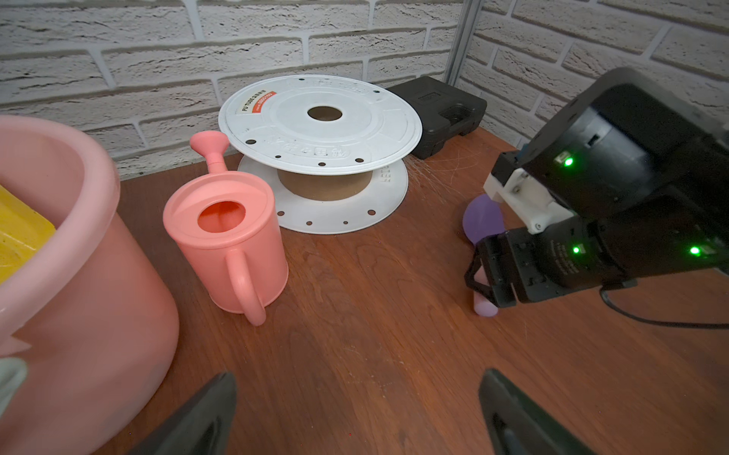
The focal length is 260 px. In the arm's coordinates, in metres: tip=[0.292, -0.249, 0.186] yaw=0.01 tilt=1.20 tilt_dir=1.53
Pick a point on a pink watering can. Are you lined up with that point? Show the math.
Pink watering can: pixel (218, 217)
Going straight down, the gripper lands at: (336, 438)
Offset right in the picture ≈ -0.125 m
Offset up in the picture ≈ 0.148 m
Picture right, in the arm's axes = (cos(yaw), sin(yaw)) = (cos(0.01), sin(0.01)) = (1.000, 0.010)
Picture up, in the arm's axes = (-sin(yaw), cos(yaw)) = (-0.010, 1.000)
Move = offset right × picture right + offset up × picture up = -0.125 × (1.000, 0.010) + 0.148 × (-0.010, 1.000) = (-0.126, 0.147) m
New position = tip + move = (0.292, -0.249) + (-0.126, 0.147) = (0.166, -0.102) m
Distance to move = √((-0.126)² + 0.147²) = 0.194 m
Lined up (within 0.02 m)? 0.194 ≥ 0.02, so no
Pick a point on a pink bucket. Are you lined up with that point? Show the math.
Pink bucket: pixel (87, 304)
Going straight down, the gripper lands at: (336, 438)
Offset right in the picture ≈ -0.153 m
Offset up in the picture ≈ 0.045 m
Picture right, in the arm's axes = (cos(yaw), sin(yaw)) = (cos(0.01), sin(0.01)) = (1.000, 0.010)
Picture up, in the arm's axes = (-sin(yaw), cos(yaw)) = (-0.010, 1.000)
Move = offset right × picture right + offset up × picture up = -0.153 × (1.000, 0.010) + 0.045 × (-0.010, 1.000) = (-0.153, 0.043) m
New position = tip + move = (0.292, -0.249) + (-0.153, 0.043) = (0.139, -0.206) m
Distance to move = √((-0.153)² + 0.043²) = 0.159 m
Lined up (within 0.02 m)? 0.159 ≥ 0.02, so no
